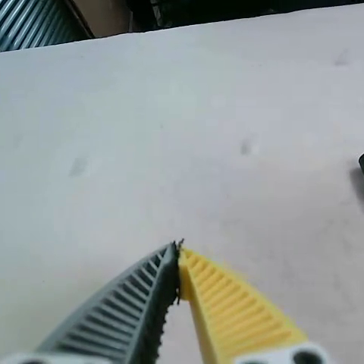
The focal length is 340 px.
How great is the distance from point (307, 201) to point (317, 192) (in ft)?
0.036

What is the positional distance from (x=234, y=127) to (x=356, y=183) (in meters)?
0.108

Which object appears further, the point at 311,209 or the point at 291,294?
the point at 311,209

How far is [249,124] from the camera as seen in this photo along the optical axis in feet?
0.962

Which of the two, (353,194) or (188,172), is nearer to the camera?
(353,194)

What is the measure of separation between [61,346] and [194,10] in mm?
716

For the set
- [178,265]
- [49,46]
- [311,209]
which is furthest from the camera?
[49,46]

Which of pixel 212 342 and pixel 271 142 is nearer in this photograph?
pixel 212 342

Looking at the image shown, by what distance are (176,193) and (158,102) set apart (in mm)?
111

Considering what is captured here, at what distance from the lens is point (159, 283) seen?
11.1 centimetres

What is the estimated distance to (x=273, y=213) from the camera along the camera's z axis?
23.9cm

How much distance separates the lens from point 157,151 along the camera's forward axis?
0.296 meters

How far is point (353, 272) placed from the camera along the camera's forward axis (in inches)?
8.03

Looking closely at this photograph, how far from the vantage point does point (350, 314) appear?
0.191m

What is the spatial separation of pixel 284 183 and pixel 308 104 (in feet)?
0.283

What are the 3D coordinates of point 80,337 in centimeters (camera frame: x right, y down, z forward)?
(-2.5, 3.8, 8.6)

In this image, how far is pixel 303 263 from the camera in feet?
0.701

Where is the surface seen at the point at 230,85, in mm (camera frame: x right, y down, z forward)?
(46, -93, 328)

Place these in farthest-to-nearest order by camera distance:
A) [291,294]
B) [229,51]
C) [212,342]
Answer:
[229,51], [291,294], [212,342]

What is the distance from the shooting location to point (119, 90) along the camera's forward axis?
1.172 ft

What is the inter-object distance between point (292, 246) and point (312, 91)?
0.153 meters

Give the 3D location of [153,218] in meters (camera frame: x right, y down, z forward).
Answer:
(-0.021, 0.028, 0.257)

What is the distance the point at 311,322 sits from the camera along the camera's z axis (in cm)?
19.3
